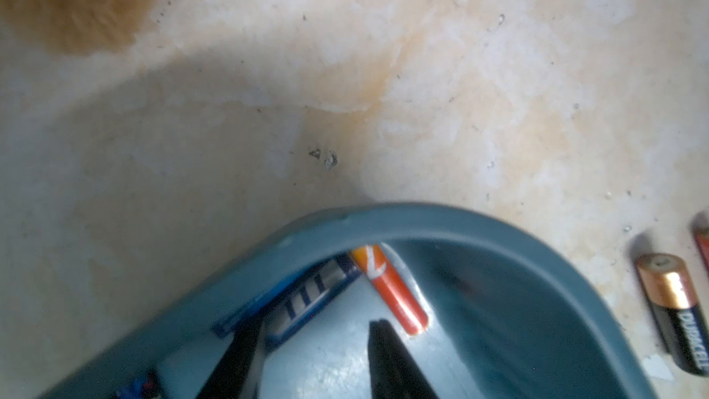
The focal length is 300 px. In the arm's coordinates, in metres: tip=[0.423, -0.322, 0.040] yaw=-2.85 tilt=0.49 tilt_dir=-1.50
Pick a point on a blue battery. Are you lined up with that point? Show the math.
Blue battery: at (316, 295)
Spot straight below the gripper: (321, 315)
Error right in the image ≈ -0.003 m
Error up in the image ≈ 0.008 m
Image right, in the arm's axes = (cos(yaw), sin(yaw)) = (cos(-2.85), sin(-2.85)) = (-0.958, -0.287)
Image up, in the arm's axes = (-sin(yaw), cos(yaw)) = (0.287, -0.958)
Move = error right × image right + error up × image up = -0.003 × (-0.958, -0.287) + 0.008 × (0.287, -0.958) = (0.005, -0.007) m
Goal = tip + move = (0.423, -0.322) + (0.005, -0.007) = (0.428, -0.329) m
Length of the move = √(0.005² + (-0.007)²) = 0.009 m
Lined up (within 0.02 m)? 0.009 < 0.02, so yes
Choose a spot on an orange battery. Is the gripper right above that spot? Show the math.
Orange battery: at (391, 292)
Spot straight below the gripper: (321, 315)
Error right in the image ≈ 0.025 m
Error up in the image ≈ 0.007 m
Image right, in the arm's axes = (cos(yaw), sin(yaw)) = (cos(-2.85), sin(-2.85)) = (-0.958, -0.287)
Image up, in the arm's axes = (-sin(yaw), cos(yaw)) = (0.287, -0.958)
Move = error right × image right + error up × image up = 0.025 × (-0.958, -0.287) + 0.007 × (0.287, -0.958) = (-0.022, -0.014) m
Goal = tip + move = (0.423, -0.322) + (-0.022, -0.014) = (0.401, -0.336) m
Length of the move = √((-0.022)² + (-0.014)²) = 0.026 m
Lined up (within 0.02 m)? 0.026 ≥ 0.02, so no
